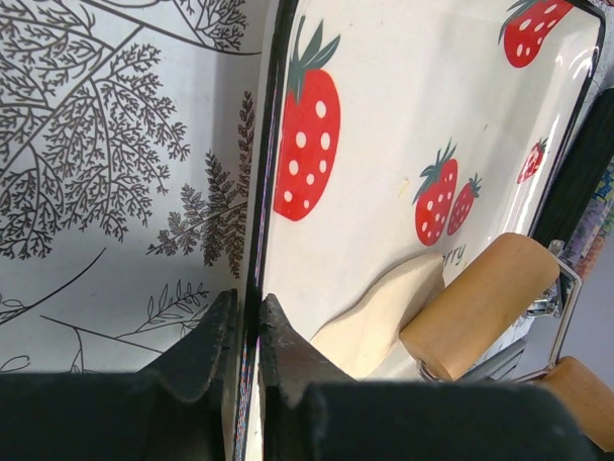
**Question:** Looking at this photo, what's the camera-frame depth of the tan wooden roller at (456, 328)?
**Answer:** around 23.7 cm

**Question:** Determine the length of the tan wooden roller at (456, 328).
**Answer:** around 9.6 cm

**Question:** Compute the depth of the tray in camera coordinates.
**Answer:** around 19.6 cm

